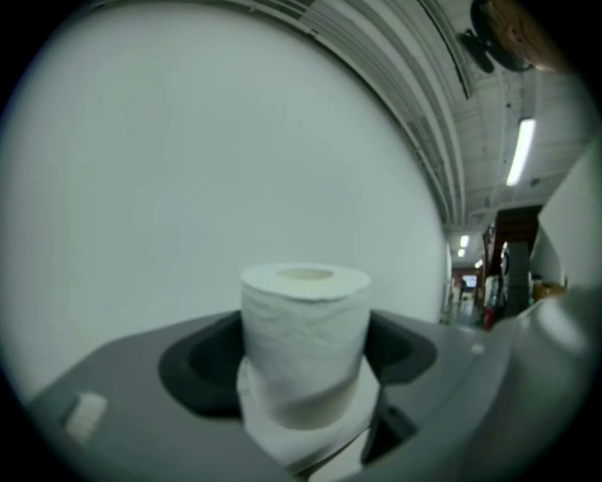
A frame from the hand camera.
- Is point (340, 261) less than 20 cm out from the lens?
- No.
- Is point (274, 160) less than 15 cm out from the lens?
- No.
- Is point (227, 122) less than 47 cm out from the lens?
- Yes.
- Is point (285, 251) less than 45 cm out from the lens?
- Yes.
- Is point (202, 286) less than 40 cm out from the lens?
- Yes.
